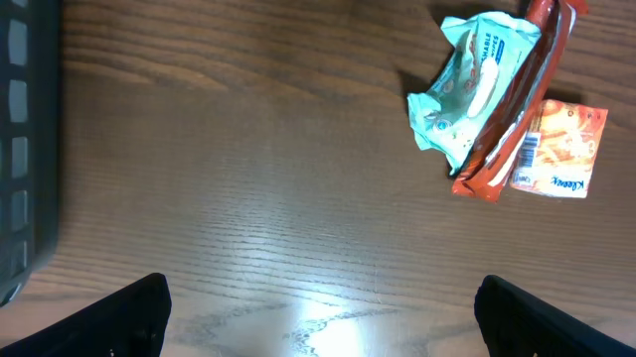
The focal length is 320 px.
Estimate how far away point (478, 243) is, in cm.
29.0
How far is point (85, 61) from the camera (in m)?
0.26
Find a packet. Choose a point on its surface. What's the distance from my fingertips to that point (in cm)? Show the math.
Where the fingertips would meet: pixel (317, 293), depth: about 9.5 cm
Packet: pixel (559, 148), depth: about 25.0 cm
Forward = object depth - fingertip depth = 25.0 - 9.5 = 15.5 cm
Right of the fingertips: about 18.8 cm
Down from the fingertips: about -5.8 cm
Total distance = sqrt(forward^2 + right^2 + down^2) = sqrt(15.5^2 + 18.8^2 + (-5.8)^2) = 25.0 cm
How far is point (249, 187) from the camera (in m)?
0.28
